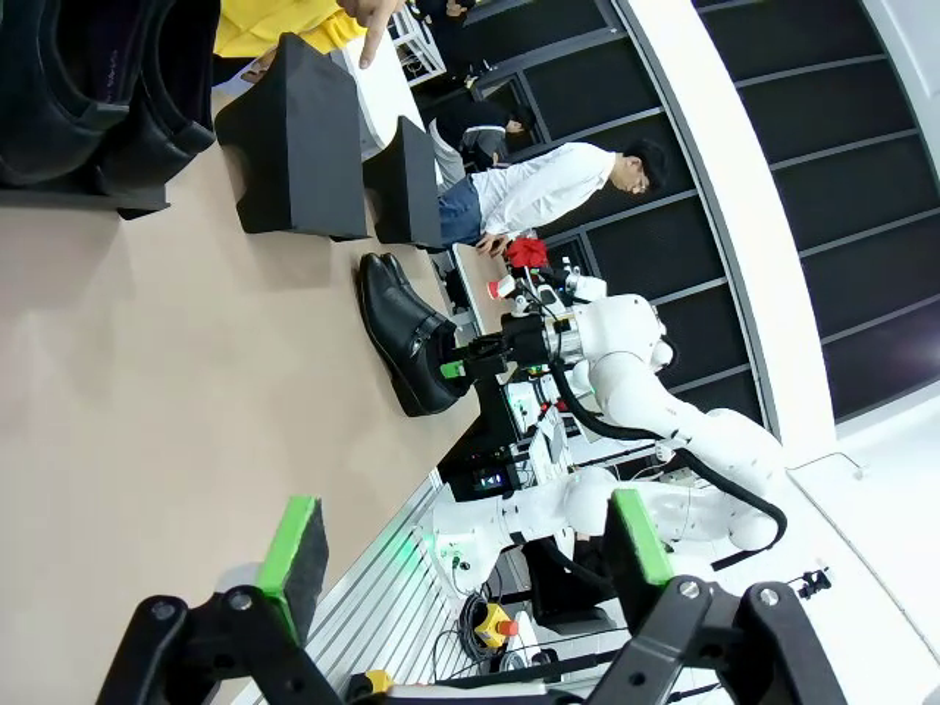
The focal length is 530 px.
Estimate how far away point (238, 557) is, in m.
0.393
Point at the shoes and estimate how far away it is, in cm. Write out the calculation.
Position in the image: (397, 316)
Endpoints: (376, 254), (448, 407)
Span in the image = √((448 − 376)² + (407 − 254)²) = 169 px
Physical span ≈ 26.2 cm
Distance = focal length × physical span / span in the image = 530 × 26.2 / 169 = 82.2 cm
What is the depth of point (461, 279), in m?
2.133
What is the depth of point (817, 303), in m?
3.924
